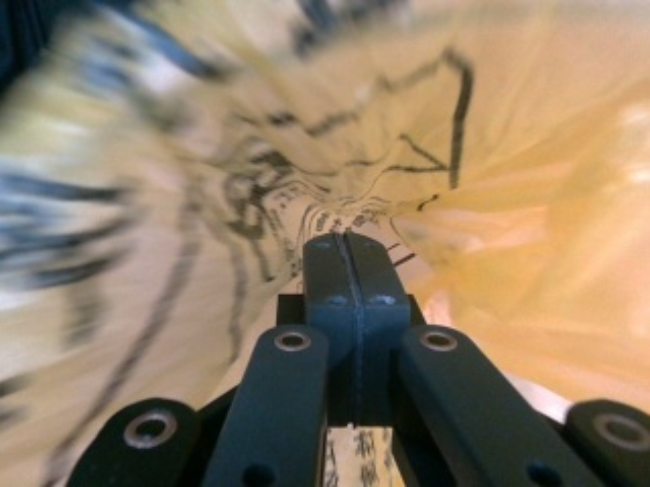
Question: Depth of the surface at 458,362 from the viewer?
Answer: 6.9 cm

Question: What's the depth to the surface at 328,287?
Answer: 8.9 cm

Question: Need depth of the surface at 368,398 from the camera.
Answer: 8.5 cm

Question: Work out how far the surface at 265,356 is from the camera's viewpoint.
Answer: 6.9 cm

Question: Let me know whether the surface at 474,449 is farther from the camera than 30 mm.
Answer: Yes

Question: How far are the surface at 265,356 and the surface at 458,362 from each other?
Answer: 3.0 cm

